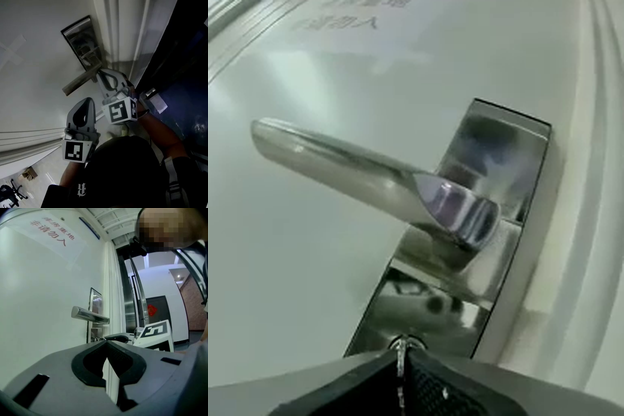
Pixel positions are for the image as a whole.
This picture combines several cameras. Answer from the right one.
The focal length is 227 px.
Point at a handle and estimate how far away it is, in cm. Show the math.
Pixel: (359, 175)
Opposite edges: (361, 201), (383, 155)
Size in the image = sqrt((383 - 361)**2 + (201 - 155)**2) = 51 px
Actual size ~ 2.2 cm
Distance = focal length * actual size / size in the image = 227 * 2.2 / 51 = 9.8 cm
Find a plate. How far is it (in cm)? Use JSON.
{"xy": [511, 147], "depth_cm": 15.5}
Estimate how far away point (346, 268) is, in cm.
15.2
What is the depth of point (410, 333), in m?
0.124
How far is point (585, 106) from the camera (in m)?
0.136
